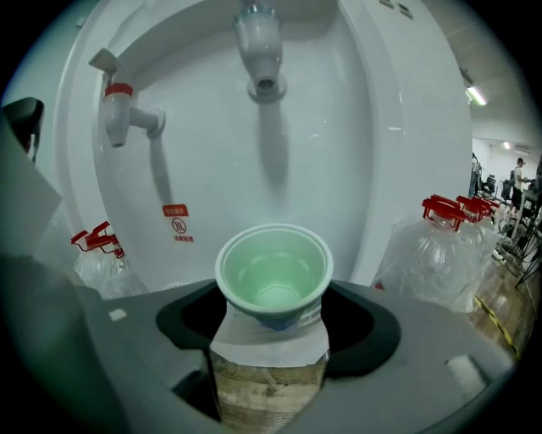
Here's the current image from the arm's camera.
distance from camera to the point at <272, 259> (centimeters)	9
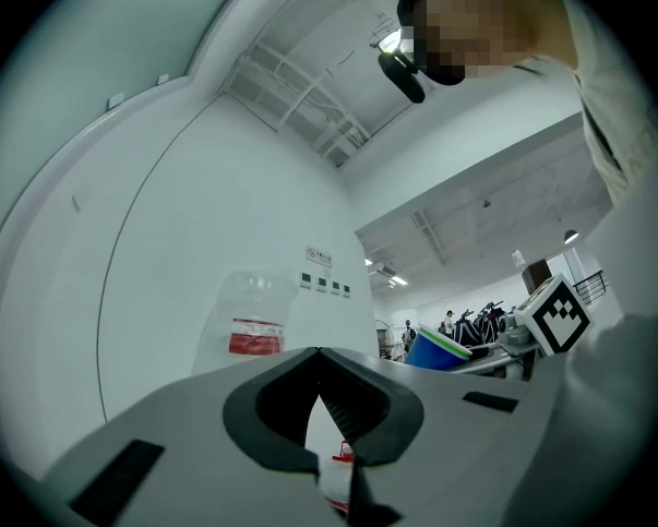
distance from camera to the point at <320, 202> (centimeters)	152
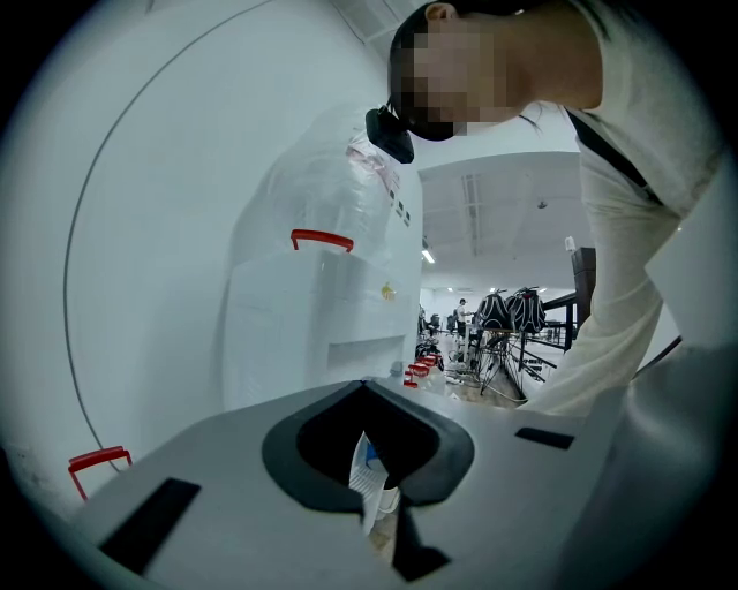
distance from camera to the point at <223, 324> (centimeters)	28
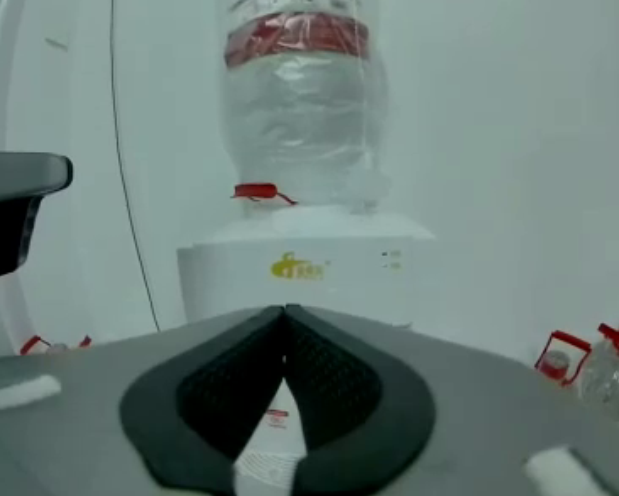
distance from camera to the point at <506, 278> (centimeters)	56
